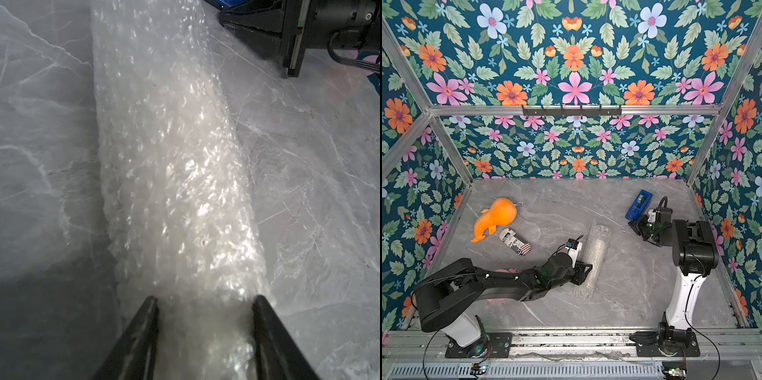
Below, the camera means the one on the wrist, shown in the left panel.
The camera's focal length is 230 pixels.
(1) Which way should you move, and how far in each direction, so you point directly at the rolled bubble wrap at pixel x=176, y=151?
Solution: 15 mm to the left and 53 mm up
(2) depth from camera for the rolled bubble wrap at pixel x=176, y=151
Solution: 101 mm
